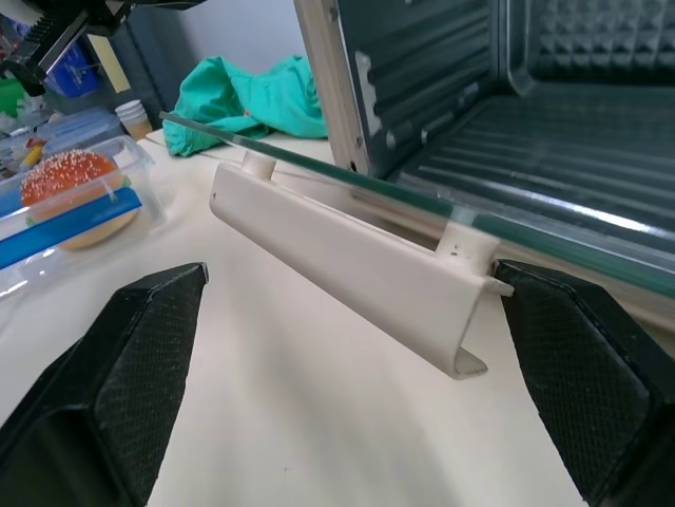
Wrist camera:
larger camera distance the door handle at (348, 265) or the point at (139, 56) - the point at (139, 56)
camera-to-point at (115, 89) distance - 98 cm
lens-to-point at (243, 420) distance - 20 cm
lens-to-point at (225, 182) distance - 15 cm
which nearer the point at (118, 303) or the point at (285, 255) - the point at (118, 303)
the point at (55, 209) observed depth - 35 cm
